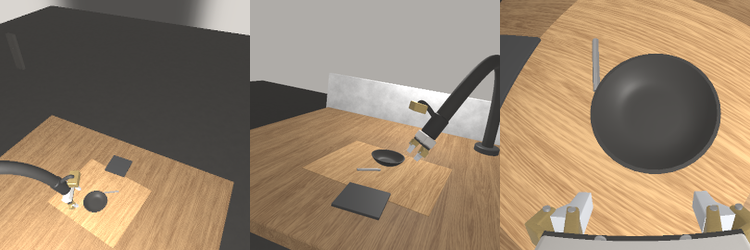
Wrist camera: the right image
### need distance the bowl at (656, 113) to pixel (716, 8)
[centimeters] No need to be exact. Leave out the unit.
16

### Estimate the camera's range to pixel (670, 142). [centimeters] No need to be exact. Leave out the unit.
16

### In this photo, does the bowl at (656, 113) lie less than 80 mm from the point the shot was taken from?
No

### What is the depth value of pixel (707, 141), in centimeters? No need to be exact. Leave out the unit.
13

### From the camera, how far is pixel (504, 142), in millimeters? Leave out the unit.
189

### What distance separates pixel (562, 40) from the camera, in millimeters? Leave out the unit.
218

